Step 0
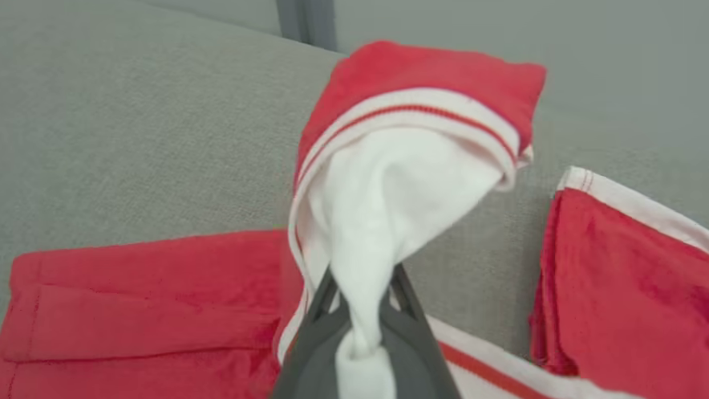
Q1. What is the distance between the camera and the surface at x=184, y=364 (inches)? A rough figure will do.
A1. 10 in

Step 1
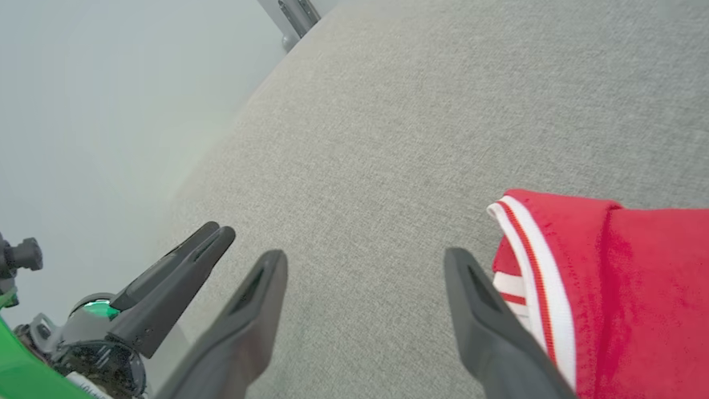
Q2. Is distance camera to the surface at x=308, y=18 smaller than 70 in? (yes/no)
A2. yes

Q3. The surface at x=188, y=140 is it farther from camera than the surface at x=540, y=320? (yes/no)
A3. yes

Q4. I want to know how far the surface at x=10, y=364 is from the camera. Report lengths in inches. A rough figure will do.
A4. 6 in

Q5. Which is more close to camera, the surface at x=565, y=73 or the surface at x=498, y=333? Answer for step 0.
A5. the surface at x=498, y=333

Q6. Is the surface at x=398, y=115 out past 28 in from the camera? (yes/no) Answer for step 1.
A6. no

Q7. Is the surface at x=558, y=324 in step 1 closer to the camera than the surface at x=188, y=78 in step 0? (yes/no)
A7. yes

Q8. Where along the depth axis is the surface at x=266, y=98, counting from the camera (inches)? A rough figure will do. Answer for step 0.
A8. 15 in

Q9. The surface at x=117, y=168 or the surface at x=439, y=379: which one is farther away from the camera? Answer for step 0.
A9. the surface at x=117, y=168

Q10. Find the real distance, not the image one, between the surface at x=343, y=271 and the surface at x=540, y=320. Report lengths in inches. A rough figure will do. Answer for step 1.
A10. 6 in

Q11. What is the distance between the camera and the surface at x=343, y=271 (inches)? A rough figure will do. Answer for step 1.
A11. 11 in

